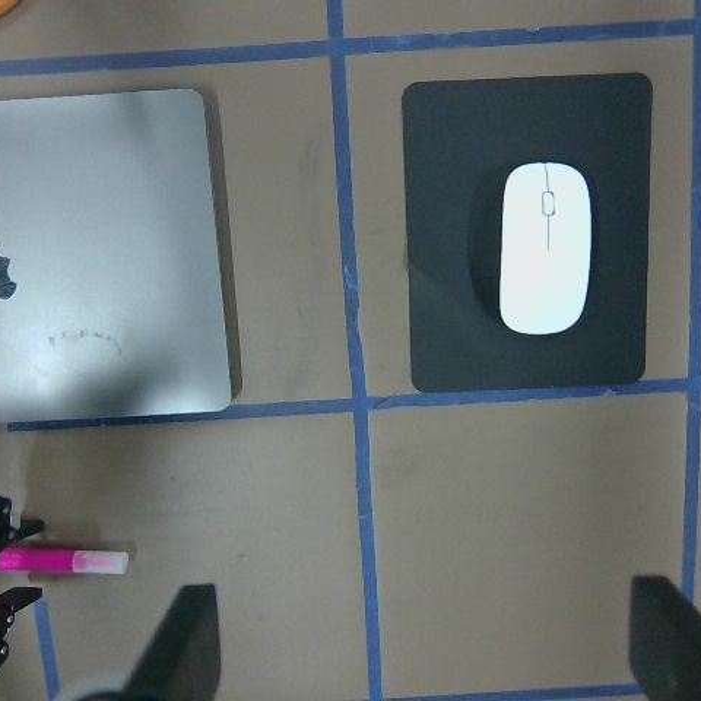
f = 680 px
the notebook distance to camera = 45.7 centimeters
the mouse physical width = 5.9 centimeters
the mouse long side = 11.2 centimeters
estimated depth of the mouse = 43.7 centimeters
